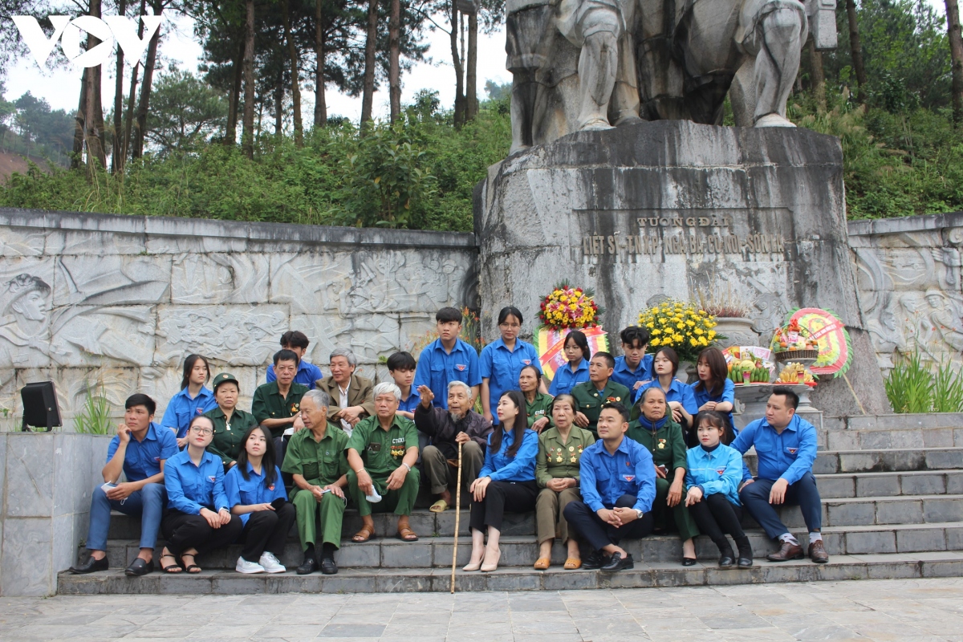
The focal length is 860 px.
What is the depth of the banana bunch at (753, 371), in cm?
741.4
